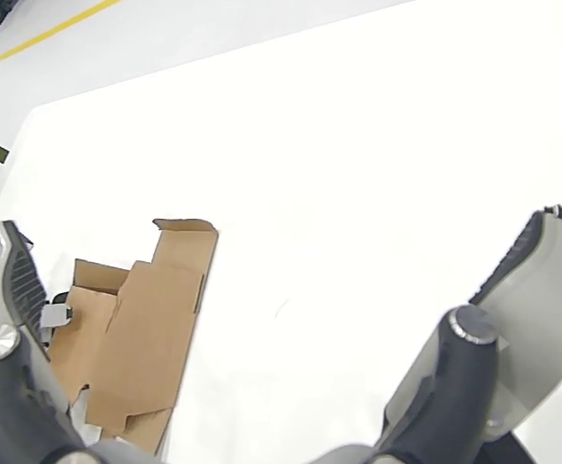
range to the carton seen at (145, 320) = 15.4 inches
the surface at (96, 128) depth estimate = 23.7 inches
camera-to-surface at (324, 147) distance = 14.9 inches
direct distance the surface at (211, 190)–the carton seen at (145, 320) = 5.6 inches
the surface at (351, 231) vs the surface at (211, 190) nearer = the surface at (351, 231)
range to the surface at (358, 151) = 14.1 inches
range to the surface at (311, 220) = 14.2 inches
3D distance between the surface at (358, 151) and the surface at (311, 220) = 2.8 inches
